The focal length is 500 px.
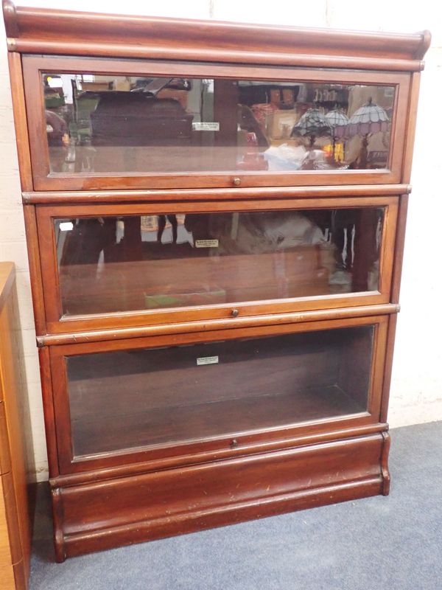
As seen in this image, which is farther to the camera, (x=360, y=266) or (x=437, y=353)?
(x=437, y=353)

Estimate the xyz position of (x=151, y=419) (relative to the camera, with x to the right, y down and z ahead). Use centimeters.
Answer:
(-24, 42, 169)

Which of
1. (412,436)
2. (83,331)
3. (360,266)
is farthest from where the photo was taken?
(412,436)

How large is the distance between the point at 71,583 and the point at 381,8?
2126mm

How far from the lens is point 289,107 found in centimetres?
143

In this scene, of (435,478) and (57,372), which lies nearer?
(57,372)

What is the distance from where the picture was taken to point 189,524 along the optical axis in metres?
1.58

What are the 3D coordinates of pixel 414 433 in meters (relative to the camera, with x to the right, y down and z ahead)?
(0.84, 0.60, 2.17)

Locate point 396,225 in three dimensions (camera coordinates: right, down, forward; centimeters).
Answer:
(54, -21, 153)

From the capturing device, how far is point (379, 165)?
149cm

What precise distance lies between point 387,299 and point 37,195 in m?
1.08

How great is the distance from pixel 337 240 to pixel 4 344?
106 centimetres

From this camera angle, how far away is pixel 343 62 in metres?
1.36

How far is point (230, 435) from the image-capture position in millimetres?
1587

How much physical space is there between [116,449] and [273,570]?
22.8 inches

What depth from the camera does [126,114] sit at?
1.37 meters

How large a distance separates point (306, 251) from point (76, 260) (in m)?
0.75

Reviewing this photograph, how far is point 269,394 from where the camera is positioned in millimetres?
1874

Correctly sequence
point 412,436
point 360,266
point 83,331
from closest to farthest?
point 83,331 → point 360,266 → point 412,436

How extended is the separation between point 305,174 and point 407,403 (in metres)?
1.28

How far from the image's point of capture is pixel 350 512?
66.1 inches

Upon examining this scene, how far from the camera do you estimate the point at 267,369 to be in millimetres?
1874

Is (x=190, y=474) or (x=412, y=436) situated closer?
(x=190, y=474)
